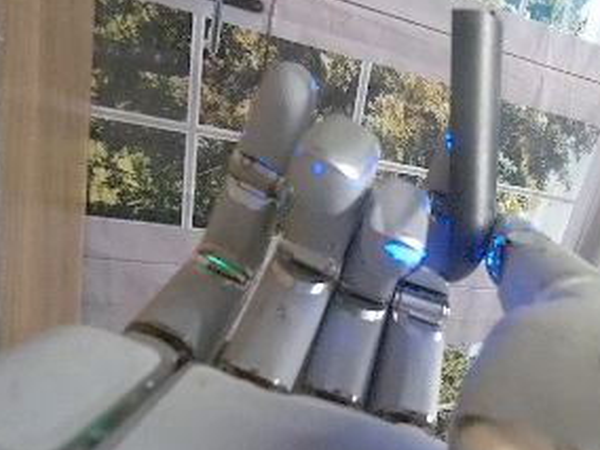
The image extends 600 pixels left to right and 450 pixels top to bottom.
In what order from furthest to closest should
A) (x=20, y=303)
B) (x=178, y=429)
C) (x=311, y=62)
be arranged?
1. (x=311, y=62)
2. (x=20, y=303)
3. (x=178, y=429)

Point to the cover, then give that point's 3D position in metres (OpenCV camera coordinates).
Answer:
(474, 121), at (0.043, -0.024, 0.113)

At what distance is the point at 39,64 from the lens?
1.376 ft

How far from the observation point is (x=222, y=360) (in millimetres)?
102

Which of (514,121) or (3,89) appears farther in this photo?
(514,121)

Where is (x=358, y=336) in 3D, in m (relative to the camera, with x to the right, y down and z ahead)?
(0.015, 0.025, 0.113)

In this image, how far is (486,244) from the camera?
11.6 centimetres

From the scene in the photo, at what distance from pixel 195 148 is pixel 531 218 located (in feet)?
1.624

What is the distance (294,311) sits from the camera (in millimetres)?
108

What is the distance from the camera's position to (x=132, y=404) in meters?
0.071

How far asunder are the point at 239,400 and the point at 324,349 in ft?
0.130

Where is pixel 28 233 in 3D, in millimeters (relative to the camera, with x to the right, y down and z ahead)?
(-204, 10, 427)

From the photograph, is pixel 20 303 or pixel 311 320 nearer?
pixel 311 320

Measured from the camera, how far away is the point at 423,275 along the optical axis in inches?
4.86

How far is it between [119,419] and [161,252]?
0.594 m

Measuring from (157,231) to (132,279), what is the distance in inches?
2.68

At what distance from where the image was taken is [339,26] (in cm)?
59.4

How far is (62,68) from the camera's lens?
47.4cm
